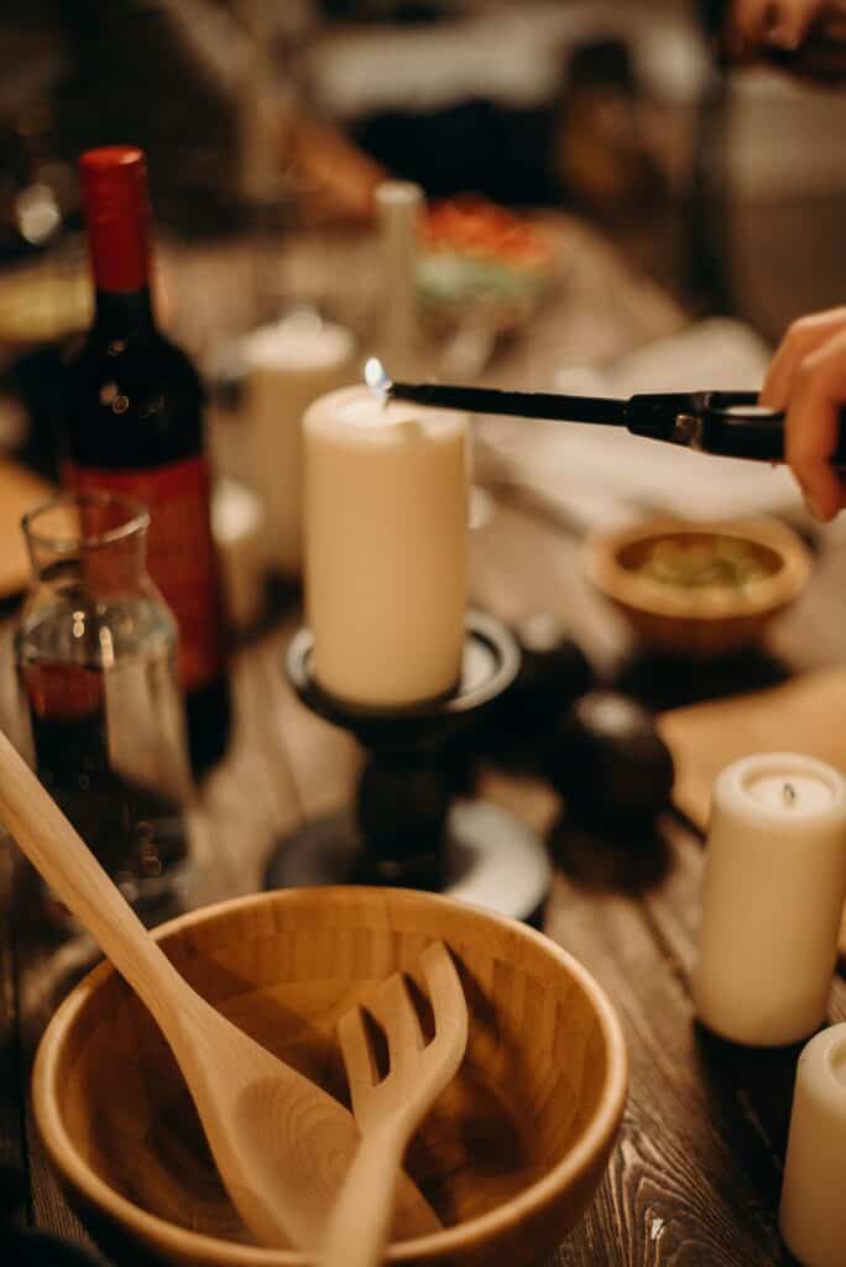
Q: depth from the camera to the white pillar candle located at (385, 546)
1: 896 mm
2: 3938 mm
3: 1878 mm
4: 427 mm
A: 1
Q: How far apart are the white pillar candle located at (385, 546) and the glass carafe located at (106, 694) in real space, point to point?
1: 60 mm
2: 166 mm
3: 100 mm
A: 2
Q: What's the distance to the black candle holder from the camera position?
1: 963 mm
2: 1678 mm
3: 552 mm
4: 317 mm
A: 1
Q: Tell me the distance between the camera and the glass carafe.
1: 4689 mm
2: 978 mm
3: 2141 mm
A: 2
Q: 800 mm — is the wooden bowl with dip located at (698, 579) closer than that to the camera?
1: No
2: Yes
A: 1
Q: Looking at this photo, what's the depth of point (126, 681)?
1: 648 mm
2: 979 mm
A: 2
